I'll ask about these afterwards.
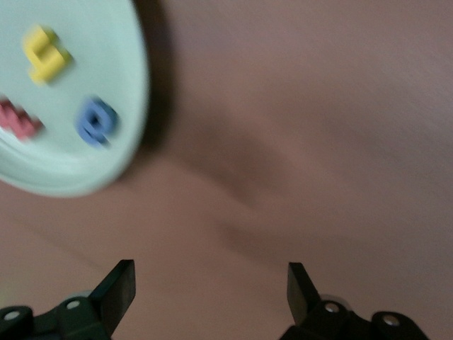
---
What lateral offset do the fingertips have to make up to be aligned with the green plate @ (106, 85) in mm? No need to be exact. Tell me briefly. Best guess: 73 millimetres to the left.
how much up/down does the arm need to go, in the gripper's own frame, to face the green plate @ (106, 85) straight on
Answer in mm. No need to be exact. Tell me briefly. Roughly 120 millimetres up.
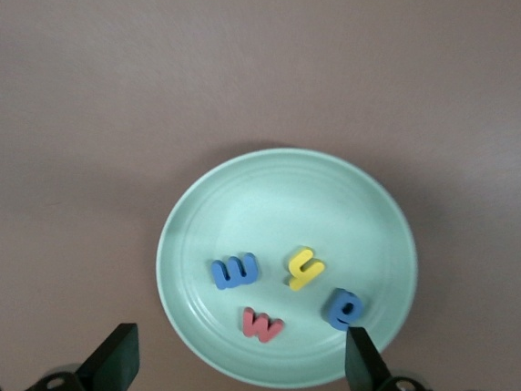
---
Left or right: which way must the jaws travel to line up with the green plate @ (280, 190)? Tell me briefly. From what I can see, right.
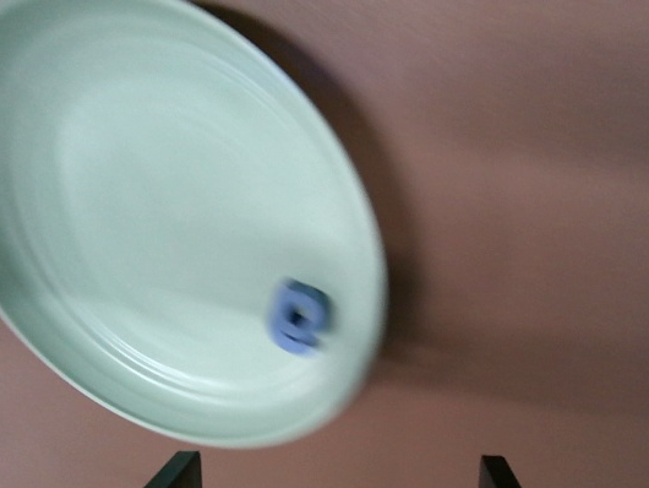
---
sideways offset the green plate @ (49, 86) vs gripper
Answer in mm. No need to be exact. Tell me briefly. 119 millimetres to the left, more or less.
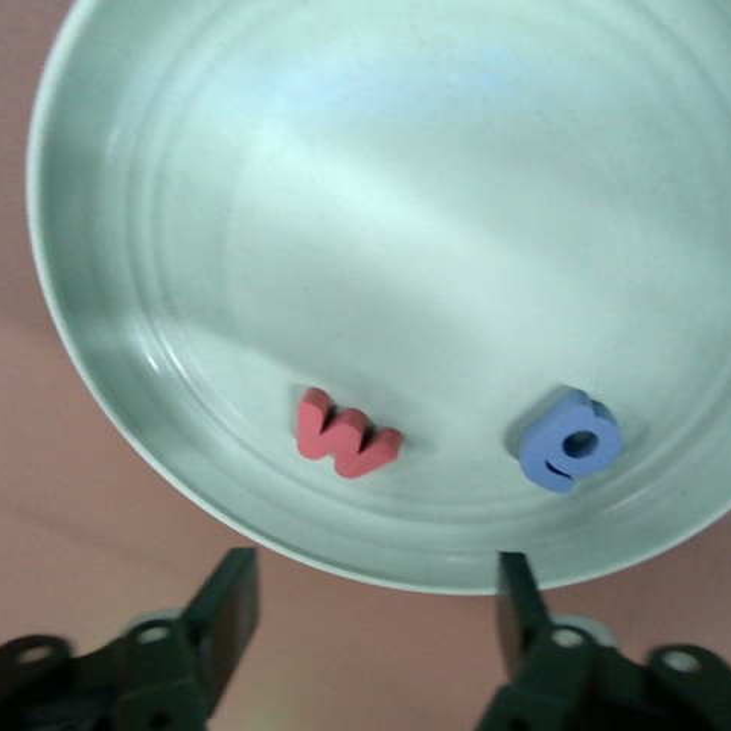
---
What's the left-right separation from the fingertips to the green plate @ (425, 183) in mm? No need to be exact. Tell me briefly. 13 millimetres to the right, more or less.
